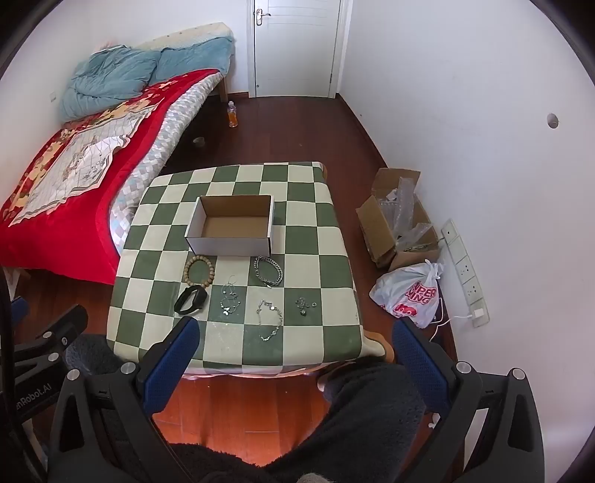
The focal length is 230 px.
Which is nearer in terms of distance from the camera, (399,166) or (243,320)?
(243,320)

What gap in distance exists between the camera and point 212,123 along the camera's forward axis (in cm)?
166.3

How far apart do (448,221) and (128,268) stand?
1.11 metres

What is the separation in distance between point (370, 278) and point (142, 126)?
125.8 centimetres

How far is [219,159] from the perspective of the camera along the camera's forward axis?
1.37 m

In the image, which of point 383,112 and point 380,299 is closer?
point 380,299

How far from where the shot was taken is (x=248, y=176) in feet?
2.08

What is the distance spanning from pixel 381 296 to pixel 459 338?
1.291ft

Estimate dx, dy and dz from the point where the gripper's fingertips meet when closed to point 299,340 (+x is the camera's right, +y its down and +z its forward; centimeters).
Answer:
(0.5, 12.6, 27.5)

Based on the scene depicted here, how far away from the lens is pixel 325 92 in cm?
202.4

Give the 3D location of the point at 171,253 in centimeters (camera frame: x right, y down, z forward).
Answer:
(-29.2, 0.3, 48.5)

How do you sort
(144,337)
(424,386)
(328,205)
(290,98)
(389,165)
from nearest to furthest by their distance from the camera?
(424,386) < (144,337) < (328,205) < (389,165) < (290,98)

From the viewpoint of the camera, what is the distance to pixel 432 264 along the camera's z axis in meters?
0.77

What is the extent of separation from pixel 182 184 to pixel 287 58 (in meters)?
2.01

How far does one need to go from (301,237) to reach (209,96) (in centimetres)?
236.2

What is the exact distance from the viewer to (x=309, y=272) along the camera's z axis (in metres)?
0.48

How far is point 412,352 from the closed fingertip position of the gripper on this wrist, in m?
0.07

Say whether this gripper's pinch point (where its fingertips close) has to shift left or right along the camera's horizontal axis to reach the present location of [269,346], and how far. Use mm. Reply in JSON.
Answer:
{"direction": "left", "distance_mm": 49}

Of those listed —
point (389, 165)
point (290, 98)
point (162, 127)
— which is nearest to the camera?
point (162, 127)

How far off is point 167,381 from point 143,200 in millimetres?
689

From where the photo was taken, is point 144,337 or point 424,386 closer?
point 424,386

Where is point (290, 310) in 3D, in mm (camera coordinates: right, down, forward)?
(-10, 113, 435)

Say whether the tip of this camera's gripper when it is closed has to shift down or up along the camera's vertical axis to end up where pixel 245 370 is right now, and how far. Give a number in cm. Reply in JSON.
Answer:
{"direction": "down", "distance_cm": 18.5}

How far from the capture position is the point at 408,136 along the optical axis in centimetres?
100.5

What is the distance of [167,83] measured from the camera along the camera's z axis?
1216 millimetres

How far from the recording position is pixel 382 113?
1240mm

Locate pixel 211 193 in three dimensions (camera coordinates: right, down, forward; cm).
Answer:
(-23.5, -16.3, 59.1)
